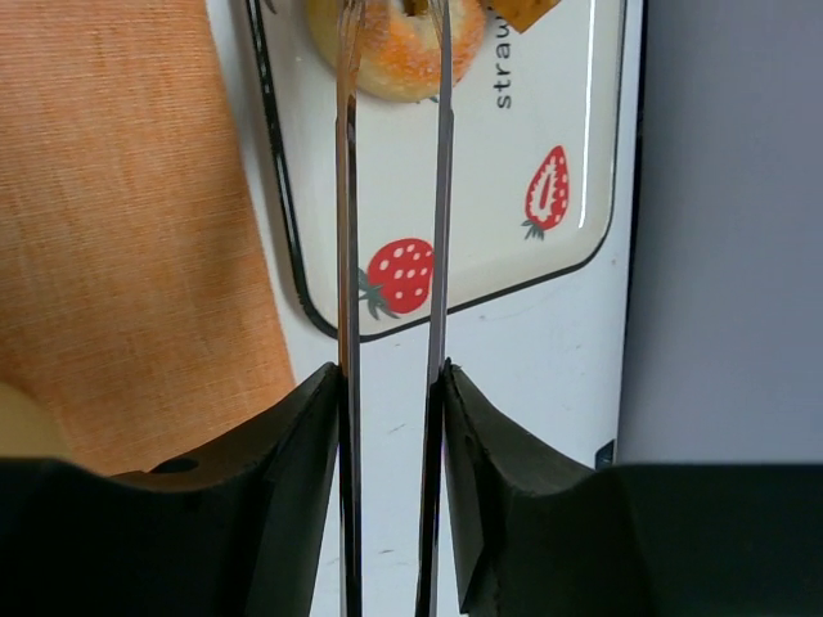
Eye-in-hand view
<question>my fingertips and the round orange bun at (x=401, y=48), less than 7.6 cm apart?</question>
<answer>no</answer>
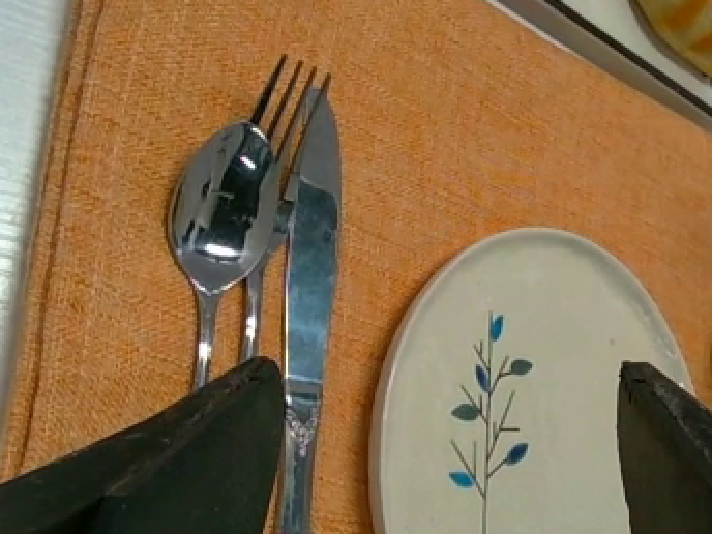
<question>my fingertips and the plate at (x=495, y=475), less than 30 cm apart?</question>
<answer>yes</answer>
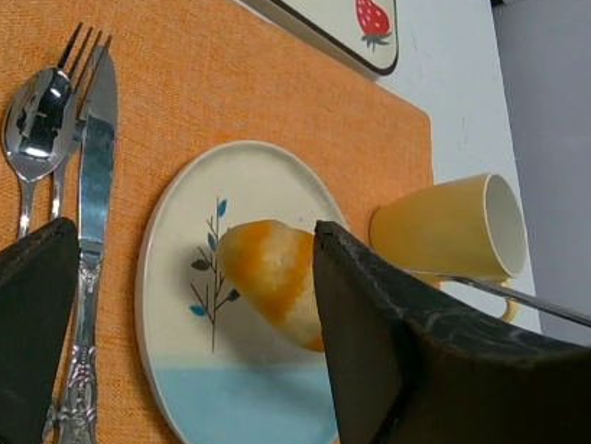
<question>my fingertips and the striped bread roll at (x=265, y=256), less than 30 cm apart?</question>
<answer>yes</answer>
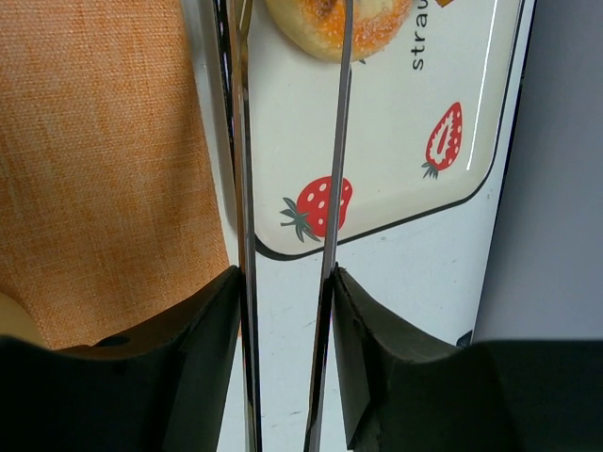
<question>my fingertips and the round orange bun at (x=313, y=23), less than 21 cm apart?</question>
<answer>yes</answer>
